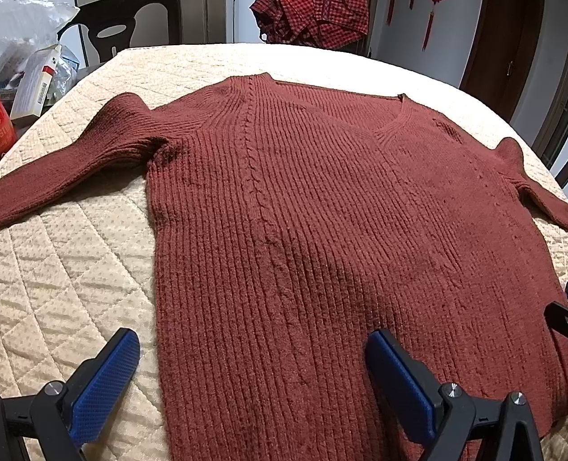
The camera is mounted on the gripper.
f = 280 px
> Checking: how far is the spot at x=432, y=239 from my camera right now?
16.1 centimeters
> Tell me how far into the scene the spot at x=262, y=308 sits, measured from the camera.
11.9 centimeters
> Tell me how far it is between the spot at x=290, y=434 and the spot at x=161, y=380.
5.7 centimeters
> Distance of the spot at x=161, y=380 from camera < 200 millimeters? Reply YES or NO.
YES
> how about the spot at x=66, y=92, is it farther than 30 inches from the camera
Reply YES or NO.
NO
